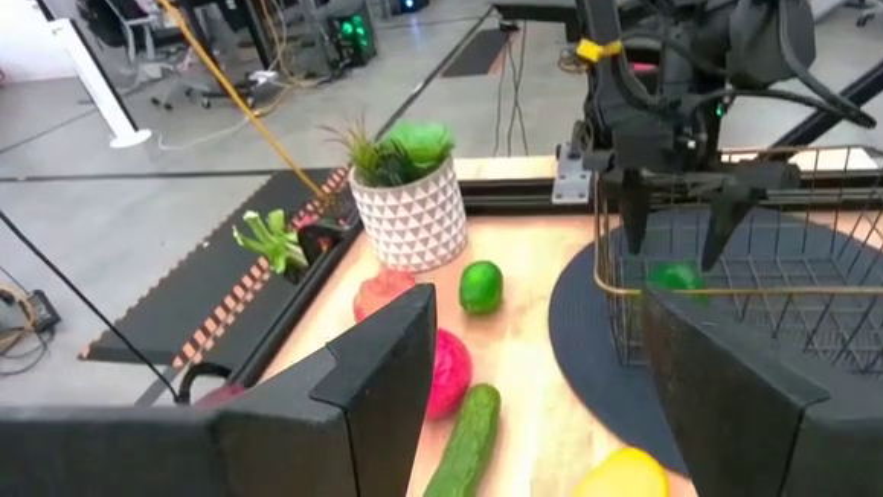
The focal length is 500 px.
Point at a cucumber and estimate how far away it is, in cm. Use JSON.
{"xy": [465, 458], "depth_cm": 37.7}
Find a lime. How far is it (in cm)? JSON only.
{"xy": [479, 293], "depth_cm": 52.9}
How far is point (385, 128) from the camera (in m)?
3.412
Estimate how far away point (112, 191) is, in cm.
317.2
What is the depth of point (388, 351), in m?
0.073
